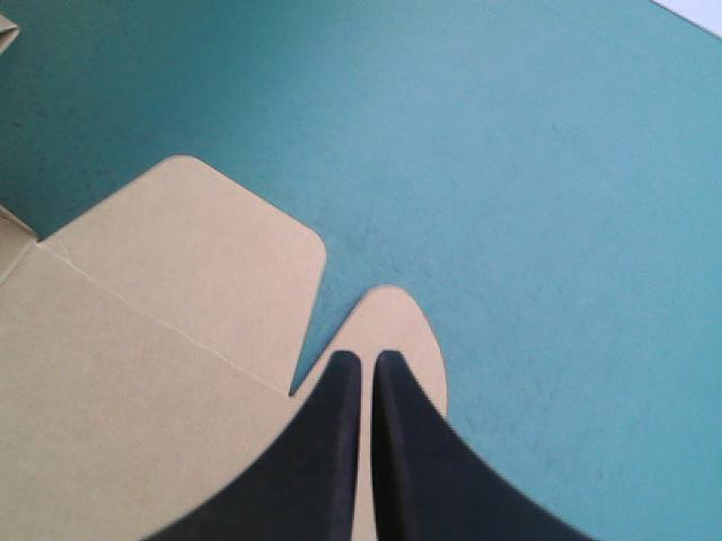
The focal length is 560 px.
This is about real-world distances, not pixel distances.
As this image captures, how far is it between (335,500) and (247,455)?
29.6cm

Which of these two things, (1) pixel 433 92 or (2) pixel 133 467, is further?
(1) pixel 433 92

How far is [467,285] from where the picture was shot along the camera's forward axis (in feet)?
1.262

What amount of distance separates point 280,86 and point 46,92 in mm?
151

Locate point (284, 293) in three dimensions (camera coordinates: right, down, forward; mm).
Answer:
(-49, 32, 362)

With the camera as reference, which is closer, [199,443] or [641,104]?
[199,443]

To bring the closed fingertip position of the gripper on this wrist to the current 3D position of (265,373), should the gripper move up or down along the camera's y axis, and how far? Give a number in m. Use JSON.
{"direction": "down", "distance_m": 0.049}

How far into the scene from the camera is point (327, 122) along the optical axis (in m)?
0.393

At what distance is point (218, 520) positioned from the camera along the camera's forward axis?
2.44 inches

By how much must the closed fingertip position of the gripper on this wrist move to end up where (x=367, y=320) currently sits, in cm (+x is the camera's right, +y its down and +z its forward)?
(0.4, 1.9, 24.6)

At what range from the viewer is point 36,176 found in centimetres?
35.7

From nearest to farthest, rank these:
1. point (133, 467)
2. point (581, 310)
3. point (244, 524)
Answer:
point (244, 524) < point (133, 467) < point (581, 310)

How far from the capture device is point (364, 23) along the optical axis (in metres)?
0.411

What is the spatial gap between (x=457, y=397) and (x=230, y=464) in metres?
0.149

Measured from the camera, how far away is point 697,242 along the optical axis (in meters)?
0.416

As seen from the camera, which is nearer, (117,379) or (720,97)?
(117,379)

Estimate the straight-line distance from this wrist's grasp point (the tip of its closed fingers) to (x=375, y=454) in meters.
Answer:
0.020

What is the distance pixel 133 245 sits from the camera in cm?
35.3

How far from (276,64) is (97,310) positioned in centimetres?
20.2

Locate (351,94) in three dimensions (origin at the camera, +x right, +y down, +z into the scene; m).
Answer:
(-0.006, -0.108, 0.399)

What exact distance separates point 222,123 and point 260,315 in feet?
0.438

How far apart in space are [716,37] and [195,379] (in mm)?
476

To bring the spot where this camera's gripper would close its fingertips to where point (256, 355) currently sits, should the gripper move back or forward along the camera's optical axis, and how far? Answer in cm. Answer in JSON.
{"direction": "forward", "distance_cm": 22.9}

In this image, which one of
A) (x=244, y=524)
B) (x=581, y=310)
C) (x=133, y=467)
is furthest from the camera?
(x=581, y=310)

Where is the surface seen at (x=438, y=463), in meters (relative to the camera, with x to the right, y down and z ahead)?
(0.011, 0.030, 0.077)

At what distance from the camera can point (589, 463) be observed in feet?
1.219

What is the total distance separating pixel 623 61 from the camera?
0.438 meters
